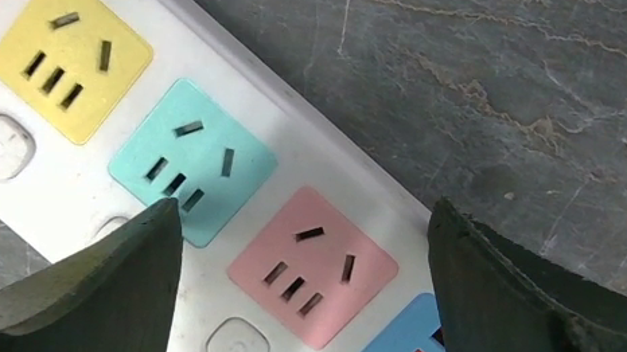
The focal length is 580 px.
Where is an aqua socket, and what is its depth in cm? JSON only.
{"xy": [194, 161], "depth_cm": 15.1}
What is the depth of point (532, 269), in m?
0.096
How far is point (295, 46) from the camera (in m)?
0.174
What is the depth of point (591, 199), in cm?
17.5
